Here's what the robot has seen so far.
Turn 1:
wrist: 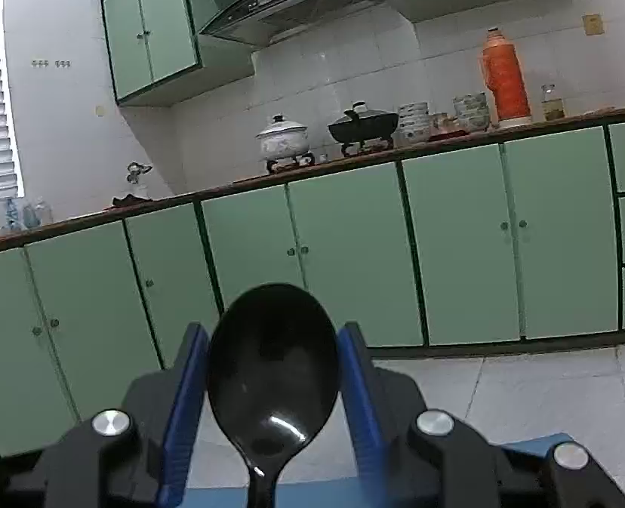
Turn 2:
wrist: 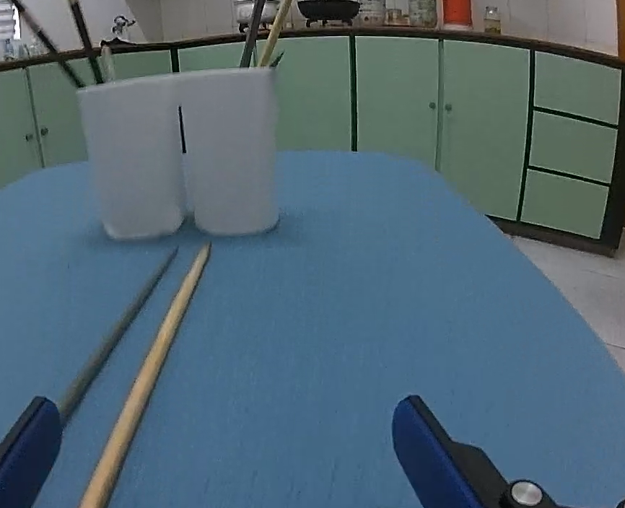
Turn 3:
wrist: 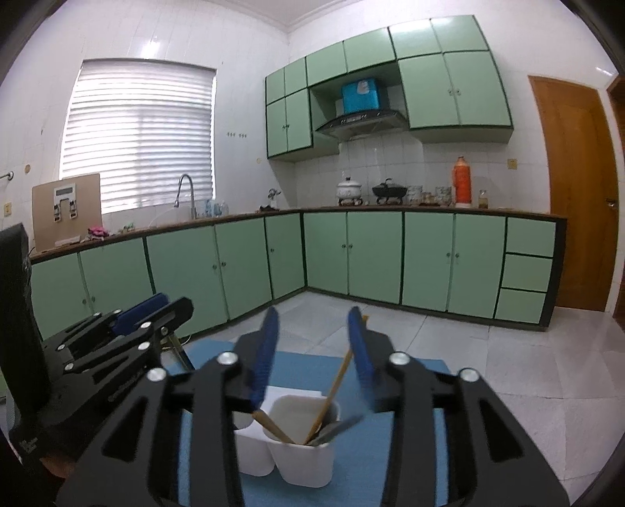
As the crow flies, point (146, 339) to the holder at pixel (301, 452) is 17 cm.
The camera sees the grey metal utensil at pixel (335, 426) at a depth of 18 cm.
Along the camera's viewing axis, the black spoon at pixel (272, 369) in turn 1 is 12 cm out.
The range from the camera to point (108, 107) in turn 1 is 220 cm.
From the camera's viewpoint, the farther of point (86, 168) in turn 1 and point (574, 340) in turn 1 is point (86, 168) in turn 1.
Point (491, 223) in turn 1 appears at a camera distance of 145 cm.
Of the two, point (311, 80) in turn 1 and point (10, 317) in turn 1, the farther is point (311, 80) in turn 1.
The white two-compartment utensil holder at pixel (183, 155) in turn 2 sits 31 cm from the camera.
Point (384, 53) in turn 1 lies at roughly 197 cm from the camera.
